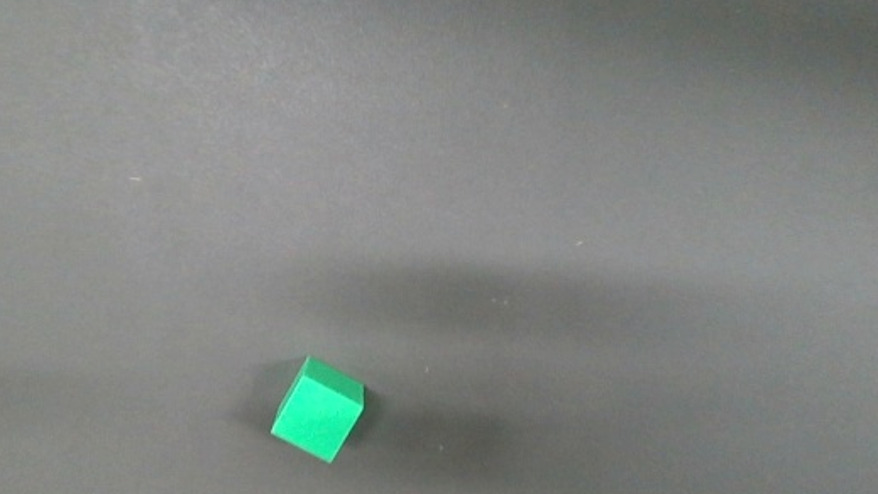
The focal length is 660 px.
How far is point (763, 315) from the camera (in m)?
0.355
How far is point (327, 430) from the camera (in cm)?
32.8
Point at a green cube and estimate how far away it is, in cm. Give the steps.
Position in the image: (317, 411)
Edges: (299, 449), (341, 372)
Size in pixels = √((341 − 299)² + (449 − 372)²) = 88 px
Physical size ≈ 4.6 cm
Depth = focal length × physical size / size in pixels = 660 × 4.6 / 88 = 34.5 cm
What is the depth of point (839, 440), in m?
0.374
